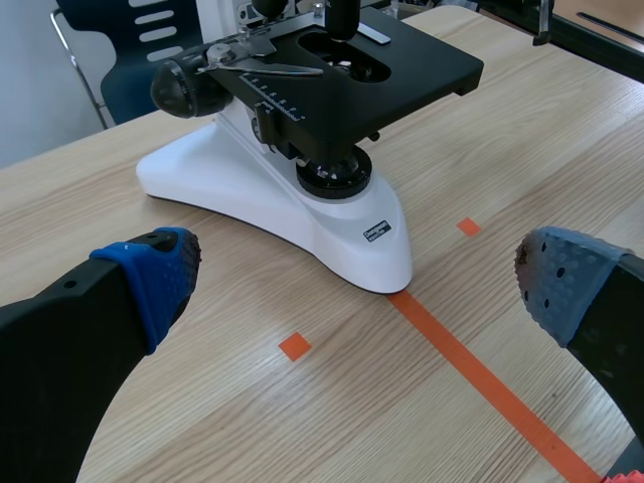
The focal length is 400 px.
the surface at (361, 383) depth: 31 centimeters.
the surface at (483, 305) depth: 35 centimeters.
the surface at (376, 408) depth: 30 centimeters.
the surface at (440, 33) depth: 68 centimeters.
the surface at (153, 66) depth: 116 centimeters.
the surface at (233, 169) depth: 36 centimeters.
